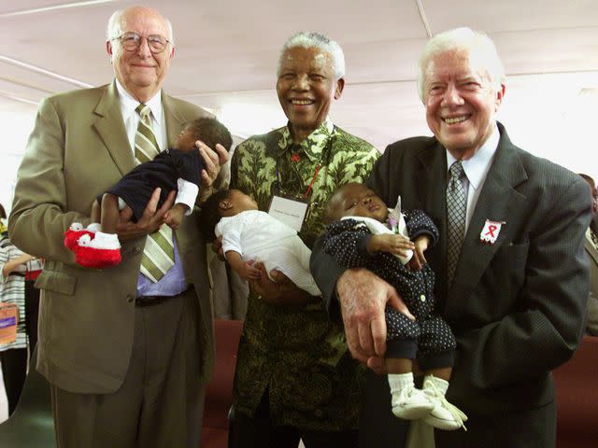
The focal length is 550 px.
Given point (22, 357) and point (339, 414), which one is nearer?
point (339, 414)

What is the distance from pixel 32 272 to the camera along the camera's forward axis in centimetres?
481

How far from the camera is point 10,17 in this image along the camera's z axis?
4531mm

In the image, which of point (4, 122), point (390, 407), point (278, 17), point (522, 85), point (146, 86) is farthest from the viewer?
point (4, 122)

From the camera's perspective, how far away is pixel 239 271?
1.98 meters

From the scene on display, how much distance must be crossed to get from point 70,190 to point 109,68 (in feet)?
15.1

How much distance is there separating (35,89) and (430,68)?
6619mm

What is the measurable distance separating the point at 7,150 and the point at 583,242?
11440 mm

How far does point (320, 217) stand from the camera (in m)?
2.01

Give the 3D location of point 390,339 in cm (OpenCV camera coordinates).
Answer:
(23, 29, 139)

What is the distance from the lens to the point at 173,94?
708 cm

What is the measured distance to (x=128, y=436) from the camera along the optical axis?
1.89 meters

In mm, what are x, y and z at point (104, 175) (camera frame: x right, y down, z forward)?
(-655, -165, 1836)

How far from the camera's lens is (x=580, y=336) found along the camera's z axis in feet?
4.69

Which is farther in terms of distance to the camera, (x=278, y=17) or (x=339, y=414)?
(x=278, y=17)

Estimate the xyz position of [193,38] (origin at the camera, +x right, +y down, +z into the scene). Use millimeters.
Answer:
(-956, -1686, 4965)

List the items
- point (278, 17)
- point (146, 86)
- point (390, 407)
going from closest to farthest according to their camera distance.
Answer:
point (390, 407)
point (146, 86)
point (278, 17)

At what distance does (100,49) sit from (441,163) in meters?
4.62

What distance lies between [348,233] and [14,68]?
5.86 m

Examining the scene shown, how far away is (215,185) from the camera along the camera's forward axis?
2287 millimetres

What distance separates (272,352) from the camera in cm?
197

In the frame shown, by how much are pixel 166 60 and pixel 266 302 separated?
3.17 feet

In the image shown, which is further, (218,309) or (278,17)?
(278,17)
